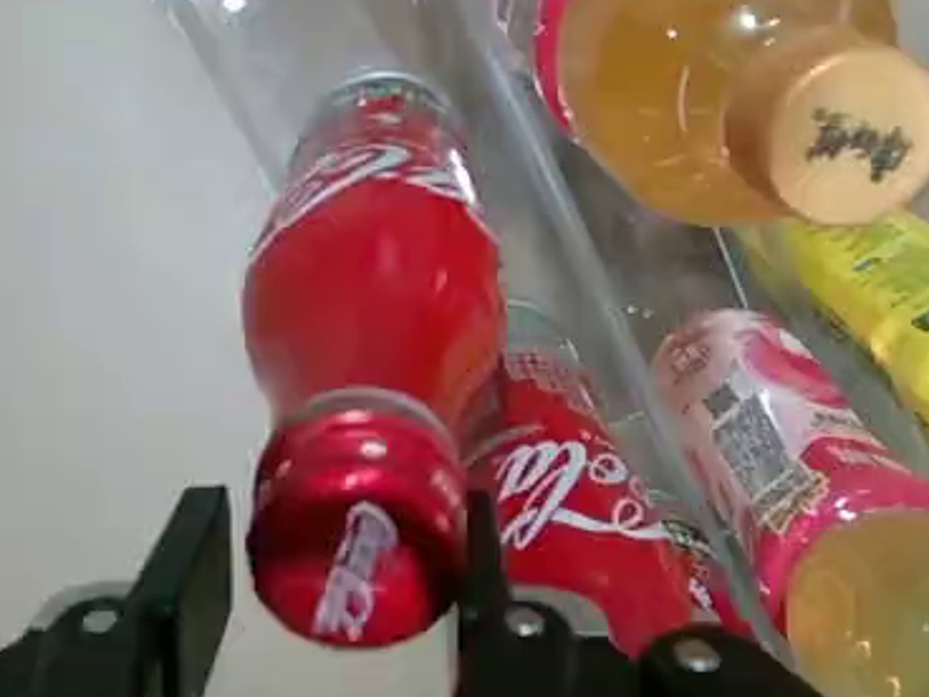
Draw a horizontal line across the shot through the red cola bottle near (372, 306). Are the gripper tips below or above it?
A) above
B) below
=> B) below
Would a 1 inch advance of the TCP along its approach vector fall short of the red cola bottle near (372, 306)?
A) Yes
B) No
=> B) No
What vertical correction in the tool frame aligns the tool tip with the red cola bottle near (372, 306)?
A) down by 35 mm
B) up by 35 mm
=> B) up by 35 mm
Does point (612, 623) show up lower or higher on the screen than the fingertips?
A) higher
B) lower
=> B) lower
